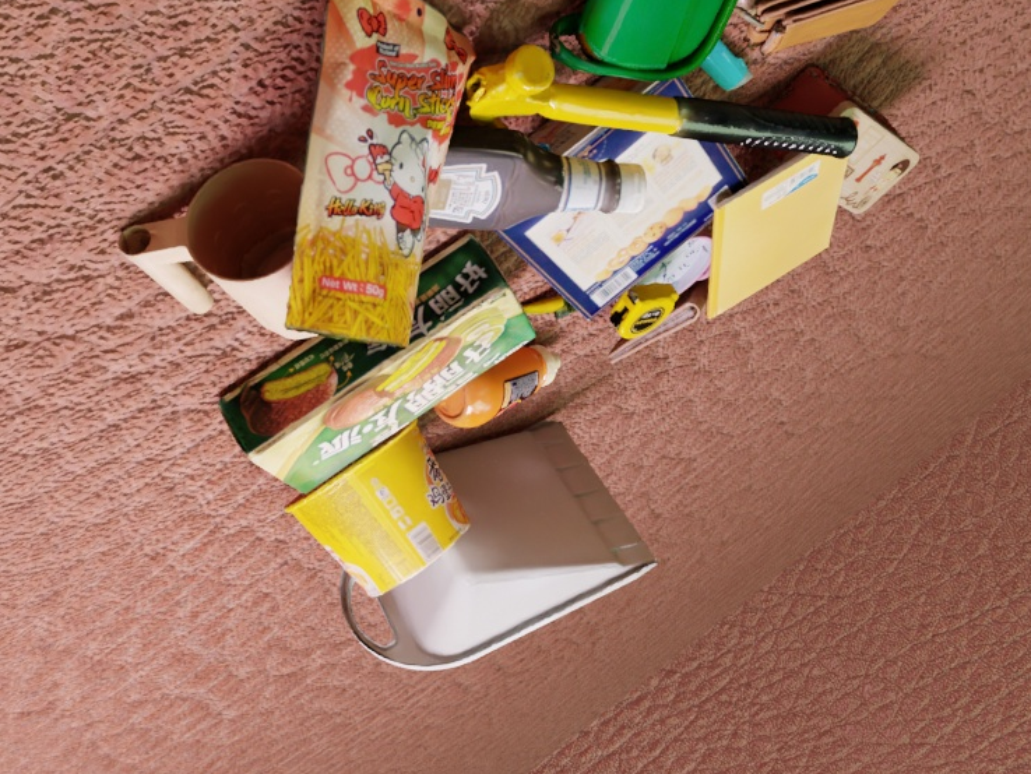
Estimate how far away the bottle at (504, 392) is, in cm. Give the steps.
Edges: (445, 422), (555, 354)
Physical size ≈ 12.0 cm
Apparent size = √((555 - 445)² + (422 - 354)²) = 129 px
Focal length ≈ 1280 px
Distance = focal length × physical size / apparent size = 1280 × 12.0 / 129 = 119.1 cm
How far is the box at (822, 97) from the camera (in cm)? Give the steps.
Edges: (787, 86), (890, 190)
Physical size ≈ 13.6 cm
Apparent size = √((890 - 787)² + (190 - 86)²) = 146 px
Distance = focal length × physical size / apparent size = 1280 × 13.6 / 146 = 119.2 cm
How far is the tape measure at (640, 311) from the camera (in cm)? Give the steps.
Edges: (615, 330), (672, 285)
Physical size ≈ 6.4 cm
Apparent size = √((672 - 615)² + (330 - 285)²) = 73 px
Distance = focal length × physical size / apparent size = 1280 × 6.4 / 73 = 112.2 cm
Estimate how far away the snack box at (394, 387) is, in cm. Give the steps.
Edges: (244, 453), (504, 281)
Physical size ≈ 25.1 cm
Apparent size = √((504 - 244)² + (453 - 281)²) = 312 px
Distance = focal length × physical size / apparent size = 1280 × 25.1 / 312 = 103.0 cm
